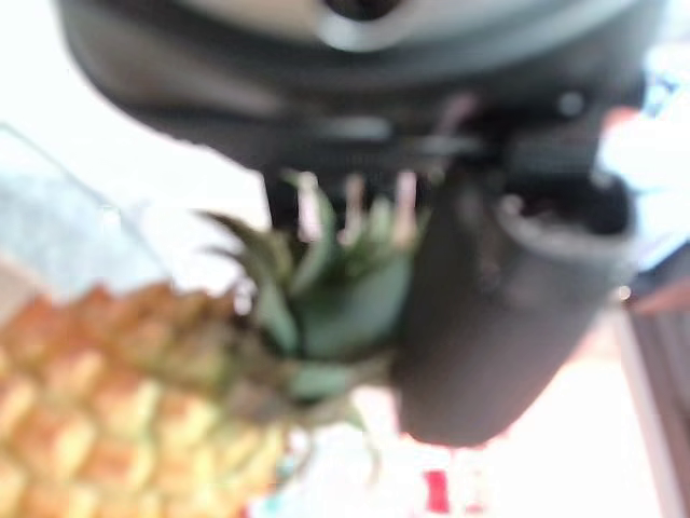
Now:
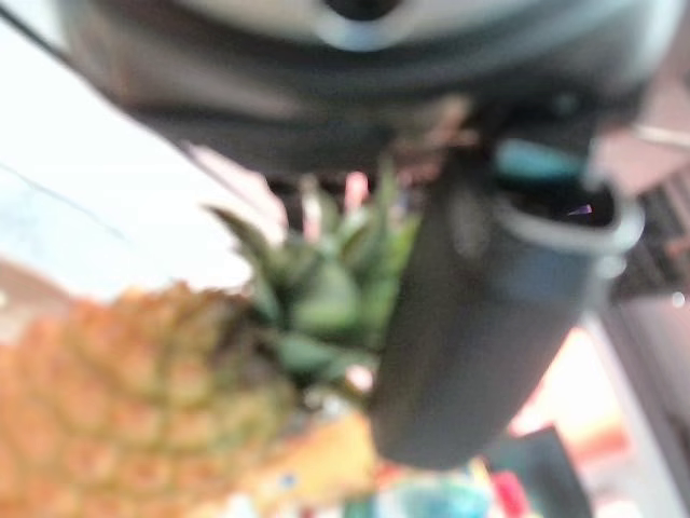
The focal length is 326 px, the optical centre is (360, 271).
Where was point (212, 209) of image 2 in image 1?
moved
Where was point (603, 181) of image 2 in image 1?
on the gripper
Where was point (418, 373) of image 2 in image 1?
on the gripper
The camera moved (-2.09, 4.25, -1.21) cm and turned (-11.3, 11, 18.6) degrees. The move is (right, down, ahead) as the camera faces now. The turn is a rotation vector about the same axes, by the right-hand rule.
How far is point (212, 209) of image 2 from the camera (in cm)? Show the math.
In image 1: it moved, so can't triangulate
Depth by eye ≈ 10.7 cm
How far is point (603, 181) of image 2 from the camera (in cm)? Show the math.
In image 1: it moves with the camera, so can't triangulate
Depth by eye ≈ 5.1 cm
